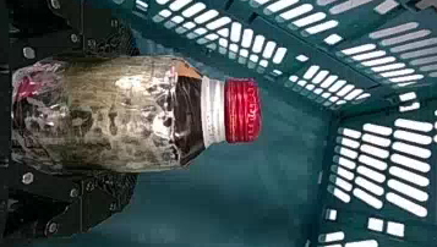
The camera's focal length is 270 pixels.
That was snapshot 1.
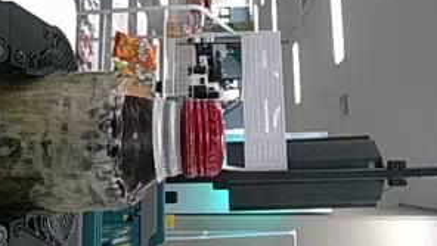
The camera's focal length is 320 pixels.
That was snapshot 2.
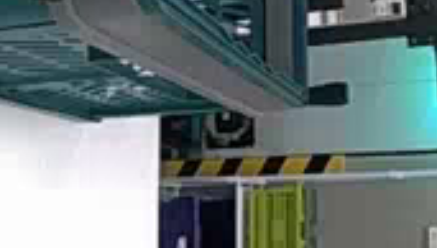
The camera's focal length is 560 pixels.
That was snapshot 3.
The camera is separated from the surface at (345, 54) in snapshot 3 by 2.30 m.
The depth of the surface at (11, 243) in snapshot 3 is 0.52 m.
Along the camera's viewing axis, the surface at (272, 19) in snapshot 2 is 6.95 m out.
